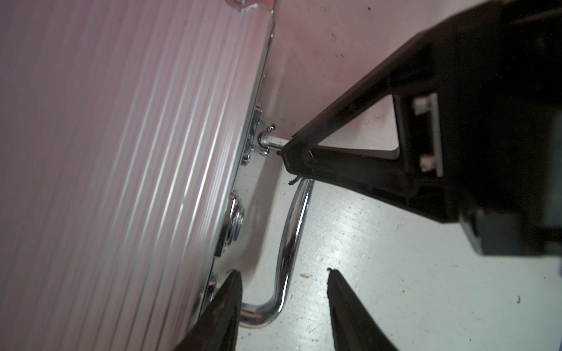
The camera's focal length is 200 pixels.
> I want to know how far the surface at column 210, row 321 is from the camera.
Approximately 2.6in
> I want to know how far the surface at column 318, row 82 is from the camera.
Approximately 5.9in
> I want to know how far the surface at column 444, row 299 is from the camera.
Approximately 6.8in
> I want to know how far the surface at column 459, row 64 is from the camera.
Approximately 2.4in
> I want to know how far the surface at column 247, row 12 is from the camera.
Approximately 3.4in
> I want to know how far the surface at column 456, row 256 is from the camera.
Approximately 6.9in
